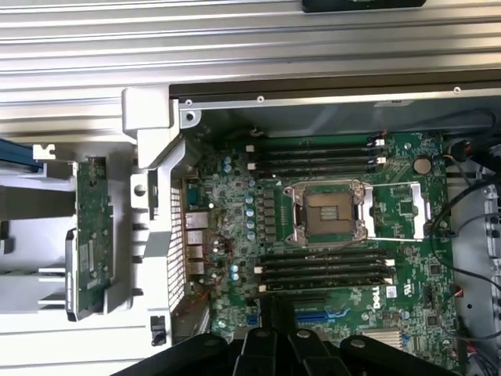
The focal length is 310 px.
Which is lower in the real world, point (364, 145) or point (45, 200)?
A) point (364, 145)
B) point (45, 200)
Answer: A
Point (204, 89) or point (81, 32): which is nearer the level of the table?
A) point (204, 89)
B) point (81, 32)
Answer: B
